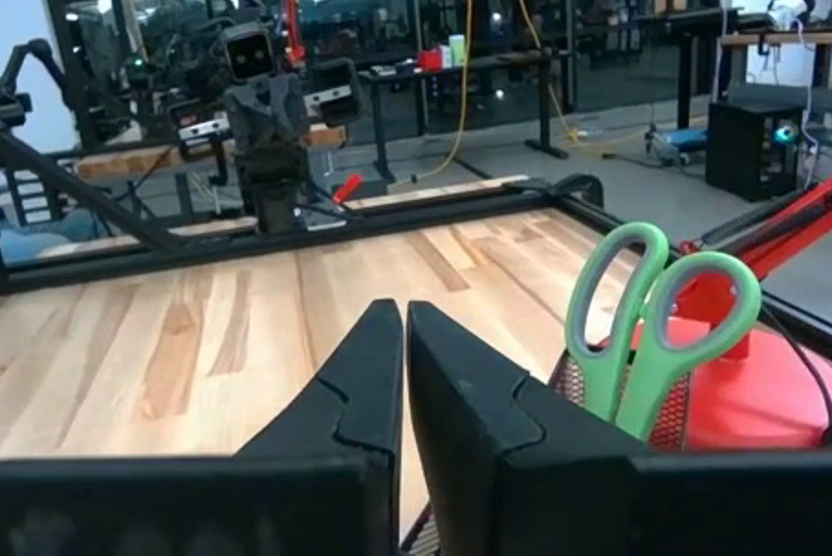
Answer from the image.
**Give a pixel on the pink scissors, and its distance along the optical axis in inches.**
not visible

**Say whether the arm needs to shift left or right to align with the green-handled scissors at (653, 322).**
right

